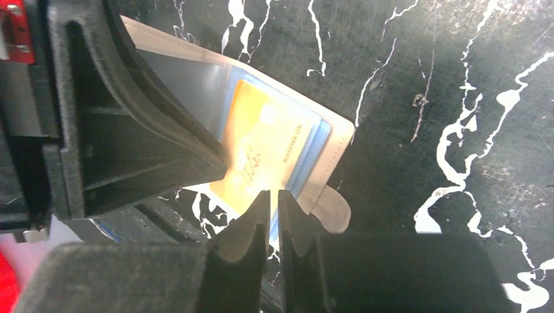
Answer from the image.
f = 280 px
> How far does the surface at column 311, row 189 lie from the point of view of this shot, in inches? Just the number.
6.6
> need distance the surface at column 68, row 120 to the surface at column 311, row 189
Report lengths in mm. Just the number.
120
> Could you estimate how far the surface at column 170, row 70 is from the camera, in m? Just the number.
0.189
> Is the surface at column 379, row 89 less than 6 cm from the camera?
No.
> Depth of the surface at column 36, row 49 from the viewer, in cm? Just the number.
7.8
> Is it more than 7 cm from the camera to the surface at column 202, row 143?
Yes.
